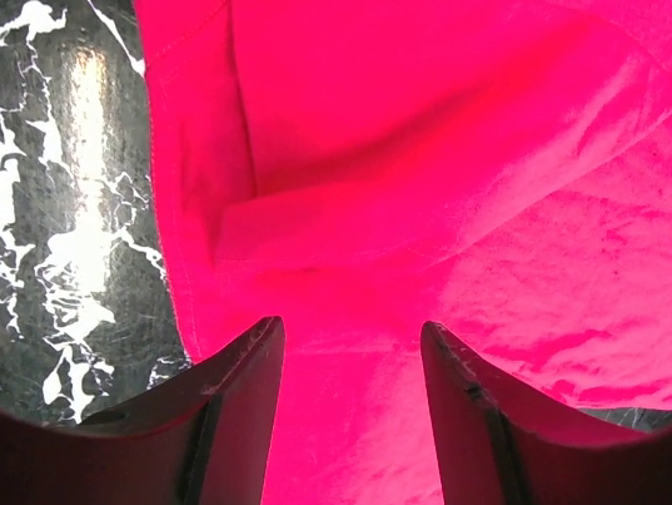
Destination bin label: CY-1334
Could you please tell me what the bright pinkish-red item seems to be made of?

It seems to be made of soft, woven fabric.

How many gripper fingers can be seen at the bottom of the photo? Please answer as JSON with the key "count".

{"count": 2}

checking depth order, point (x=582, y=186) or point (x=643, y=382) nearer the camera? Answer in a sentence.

The nearer one is point (x=582, y=186).

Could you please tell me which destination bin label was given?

The destination bin label is CY-1334.

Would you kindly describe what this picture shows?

A bright pinkish-red cloth lies creased and partly folded on a dark surface with white marble-like veins, with two dark gripper fingers at the bottom of the view.

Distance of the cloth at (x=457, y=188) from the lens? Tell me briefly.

About 19.0 cm.

